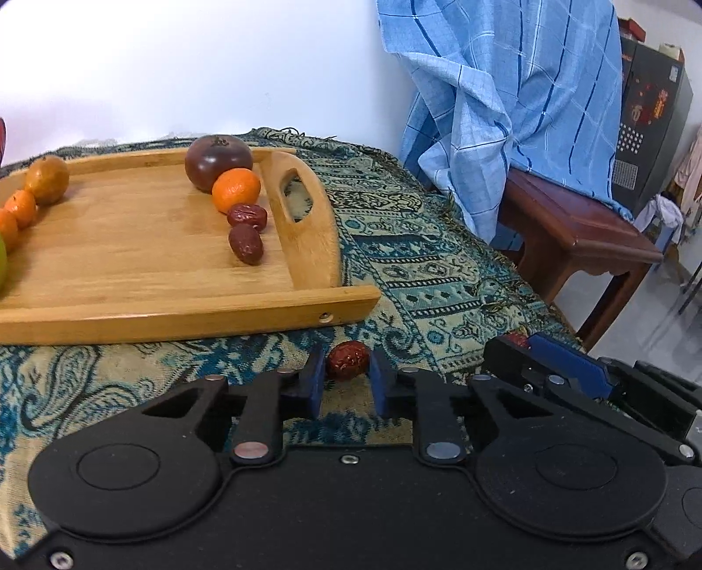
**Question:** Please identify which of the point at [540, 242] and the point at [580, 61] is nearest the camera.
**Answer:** The point at [540, 242].

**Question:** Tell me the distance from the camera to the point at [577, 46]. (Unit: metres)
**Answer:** Approx. 0.502 m.

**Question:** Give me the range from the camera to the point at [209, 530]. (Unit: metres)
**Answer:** Approx. 0.037 m.

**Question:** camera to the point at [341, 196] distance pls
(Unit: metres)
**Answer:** Approx. 0.338 m.

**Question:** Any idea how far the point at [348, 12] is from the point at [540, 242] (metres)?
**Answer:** Approx. 0.527 m.

